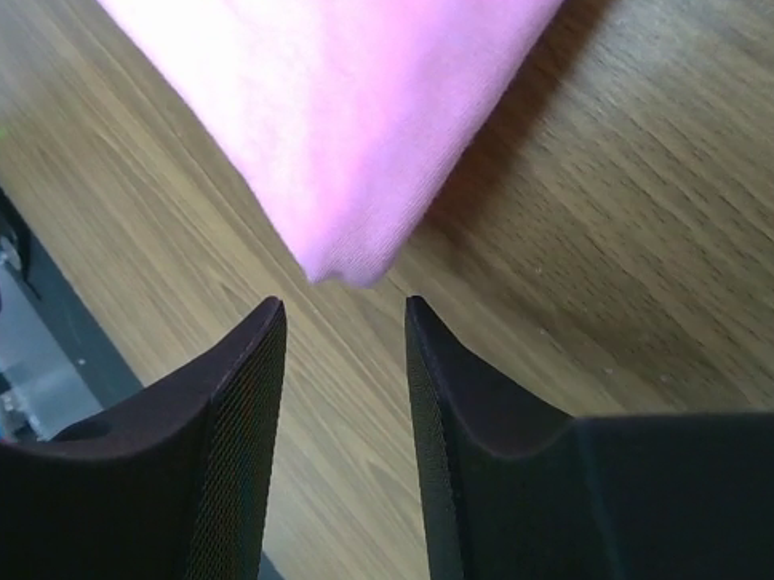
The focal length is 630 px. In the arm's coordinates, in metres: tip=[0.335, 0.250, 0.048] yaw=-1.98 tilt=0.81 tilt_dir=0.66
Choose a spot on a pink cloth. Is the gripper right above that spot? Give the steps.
Pink cloth: pixel (339, 0)
Spot straight below the gripper: (419, 262)
Error right in the image ≈ -0.010 m
Error up in the image ≈ 0.068 m
Image right, in the arm's axes = (cos(yaw), sin(yaw)) = (cos(-1.98), sin(-1.98)) = (-0.398, -0.917)
Image up, in the arm's axes = (-sin(yaw), cos(yaw)) = (0.917, -0.398)
Move = error right × image right + error up × image up = -0.010 × (-0.398, -0.917) + 0.068 × (0.917, -0.398) = (0.066, -0.018) m
New position = tip + move = (0.335, 0.250) + (0.066, -0.018) = (0.401, 0.232) m
Length of the move = √(0.066² + (-0.018)²) = 0.068 m
Lined up (within 0.02 m)? 0.068 ≥ 0.02, so no
